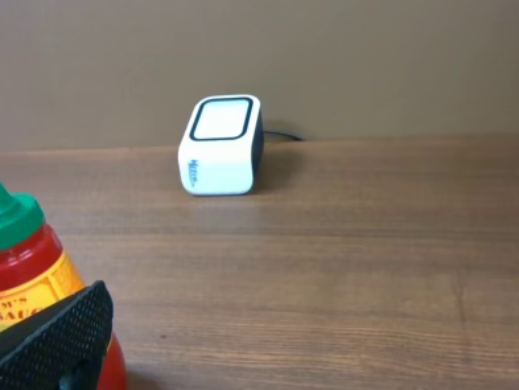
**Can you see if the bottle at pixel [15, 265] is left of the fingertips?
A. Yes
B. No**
A

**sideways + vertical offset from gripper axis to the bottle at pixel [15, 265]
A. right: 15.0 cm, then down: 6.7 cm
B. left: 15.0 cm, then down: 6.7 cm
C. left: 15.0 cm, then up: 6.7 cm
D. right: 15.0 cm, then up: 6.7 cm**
B

